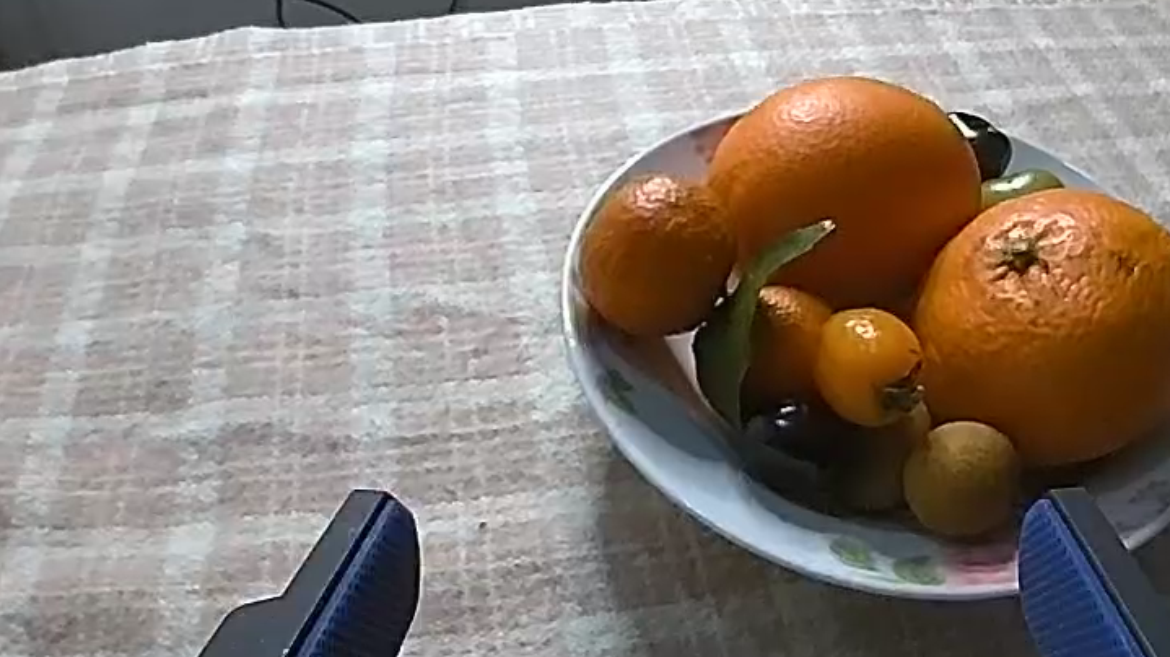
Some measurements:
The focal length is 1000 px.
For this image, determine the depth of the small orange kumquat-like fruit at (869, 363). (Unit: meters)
0.208 m.

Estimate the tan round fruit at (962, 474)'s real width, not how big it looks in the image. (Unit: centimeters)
2.6 cm.

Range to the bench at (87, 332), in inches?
10.2 in.

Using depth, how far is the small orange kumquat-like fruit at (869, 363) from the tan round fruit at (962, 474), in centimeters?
3.2 cm.

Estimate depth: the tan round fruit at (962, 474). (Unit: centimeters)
20.7 cm.

